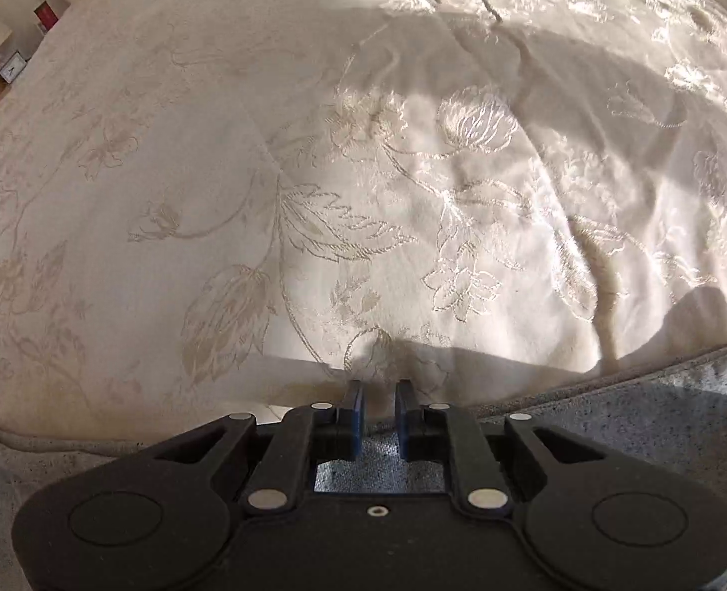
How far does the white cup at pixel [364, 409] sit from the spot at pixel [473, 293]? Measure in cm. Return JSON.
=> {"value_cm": null}
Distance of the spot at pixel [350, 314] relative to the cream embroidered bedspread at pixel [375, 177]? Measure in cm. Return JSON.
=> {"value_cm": 8.1}
